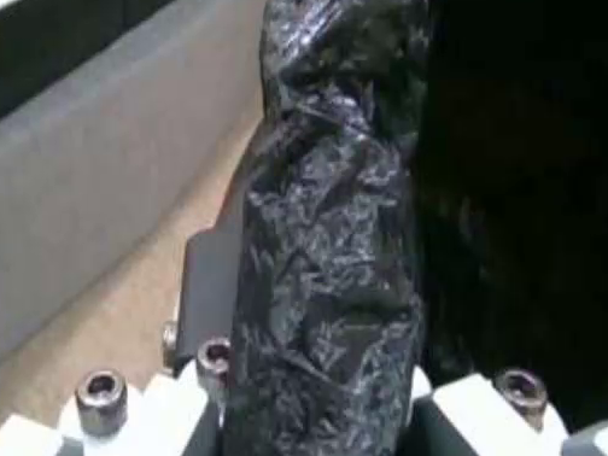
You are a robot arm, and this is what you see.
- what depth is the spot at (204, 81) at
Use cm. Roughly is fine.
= 76
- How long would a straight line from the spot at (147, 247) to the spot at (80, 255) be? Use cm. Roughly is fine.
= 10
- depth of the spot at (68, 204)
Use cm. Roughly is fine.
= 56
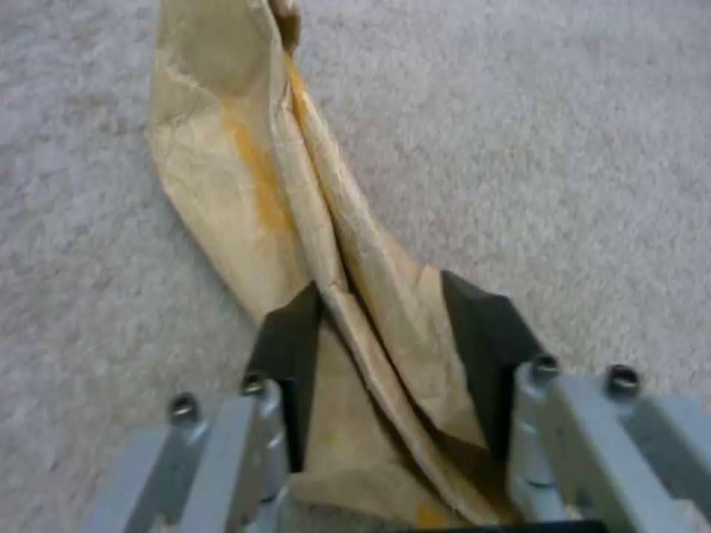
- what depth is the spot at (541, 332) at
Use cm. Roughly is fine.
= 15
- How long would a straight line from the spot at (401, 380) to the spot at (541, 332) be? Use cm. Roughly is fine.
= 8
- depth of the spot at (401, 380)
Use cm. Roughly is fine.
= 11
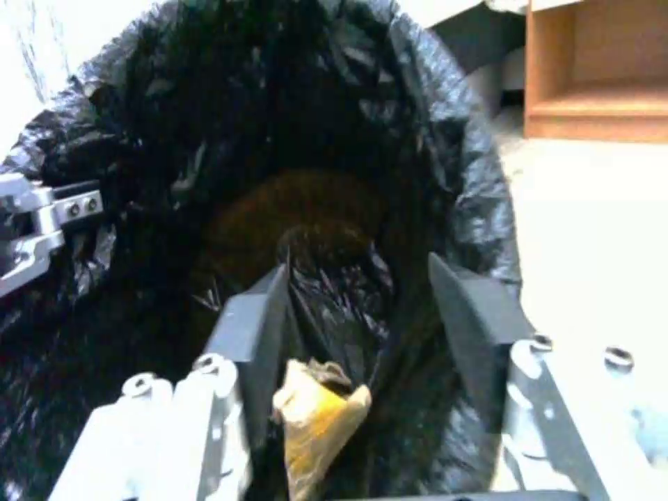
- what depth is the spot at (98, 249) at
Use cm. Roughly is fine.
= 23
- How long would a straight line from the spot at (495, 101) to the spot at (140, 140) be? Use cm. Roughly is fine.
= 125
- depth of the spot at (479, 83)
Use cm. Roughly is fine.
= 105
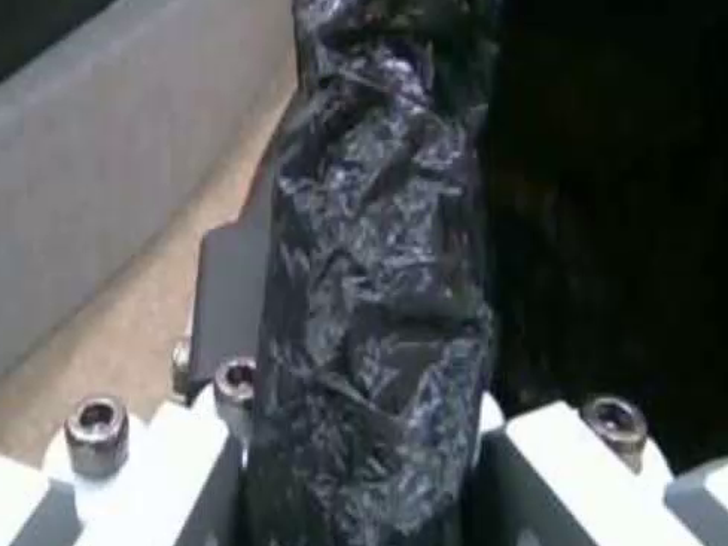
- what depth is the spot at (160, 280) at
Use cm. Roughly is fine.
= 66
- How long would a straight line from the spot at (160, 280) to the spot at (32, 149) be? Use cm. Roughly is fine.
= 17
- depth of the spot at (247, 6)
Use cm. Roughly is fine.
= 80
